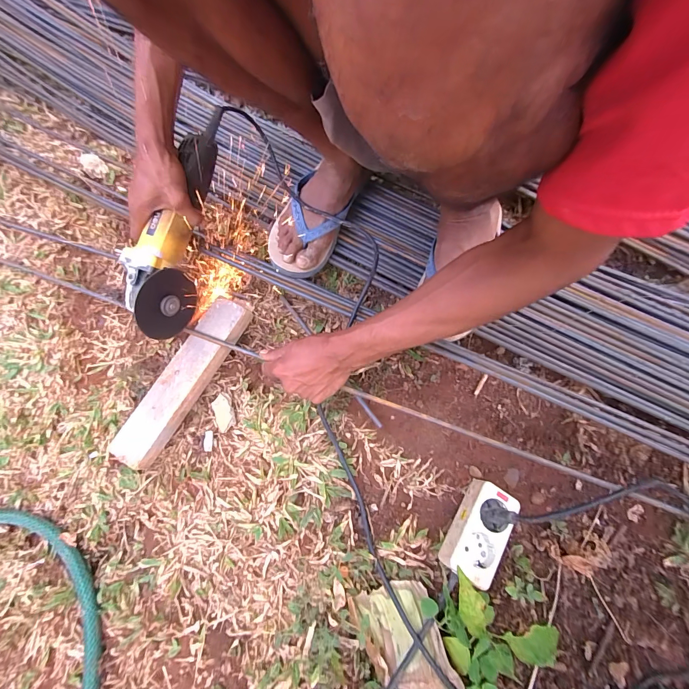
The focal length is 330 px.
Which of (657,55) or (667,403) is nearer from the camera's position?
(657,55)

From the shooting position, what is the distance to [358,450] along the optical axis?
487 mm

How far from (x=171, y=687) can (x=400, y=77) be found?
2.325 feet

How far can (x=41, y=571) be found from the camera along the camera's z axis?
1.634 feet

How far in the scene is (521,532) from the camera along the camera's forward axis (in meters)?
0.447

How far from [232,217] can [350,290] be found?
0.243 metres

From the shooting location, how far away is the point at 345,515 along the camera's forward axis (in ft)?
1.532

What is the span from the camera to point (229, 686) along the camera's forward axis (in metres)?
0.450

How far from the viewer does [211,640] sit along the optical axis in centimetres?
46.5

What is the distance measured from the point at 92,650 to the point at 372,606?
1.288 feet

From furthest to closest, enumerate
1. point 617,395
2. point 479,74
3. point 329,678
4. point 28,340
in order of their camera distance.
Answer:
point 28,340 → point 617,395 → point 329,678 → point 479,74

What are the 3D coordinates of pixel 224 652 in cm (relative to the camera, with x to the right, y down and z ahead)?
(-16.6, 42.5, 46.1)

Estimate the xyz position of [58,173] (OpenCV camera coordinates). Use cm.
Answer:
(-55.2, -33.0, 64.4)

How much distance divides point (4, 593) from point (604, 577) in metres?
0.834

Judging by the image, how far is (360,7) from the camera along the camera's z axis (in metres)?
0.104

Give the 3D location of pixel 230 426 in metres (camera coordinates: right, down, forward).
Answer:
(-0.175, 0.126, 0.514)

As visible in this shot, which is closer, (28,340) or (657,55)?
(657,55)

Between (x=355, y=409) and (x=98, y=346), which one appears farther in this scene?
(x=98, y=346)

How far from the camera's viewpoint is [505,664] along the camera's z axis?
357 mm

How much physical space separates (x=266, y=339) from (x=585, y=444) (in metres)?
0.491

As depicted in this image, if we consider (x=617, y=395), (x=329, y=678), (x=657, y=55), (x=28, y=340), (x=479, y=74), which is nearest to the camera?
(x=479, y=74)

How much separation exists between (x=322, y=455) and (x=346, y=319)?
211mm

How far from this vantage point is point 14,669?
0.464m
